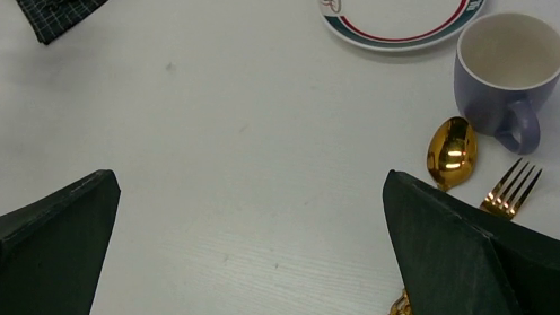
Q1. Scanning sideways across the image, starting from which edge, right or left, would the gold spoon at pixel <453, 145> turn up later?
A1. left

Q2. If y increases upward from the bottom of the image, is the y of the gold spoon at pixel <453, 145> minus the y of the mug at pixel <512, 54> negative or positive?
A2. negative

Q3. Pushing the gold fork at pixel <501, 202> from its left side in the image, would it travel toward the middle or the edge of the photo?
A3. the edge

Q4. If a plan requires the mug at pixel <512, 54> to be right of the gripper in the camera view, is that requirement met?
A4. yes

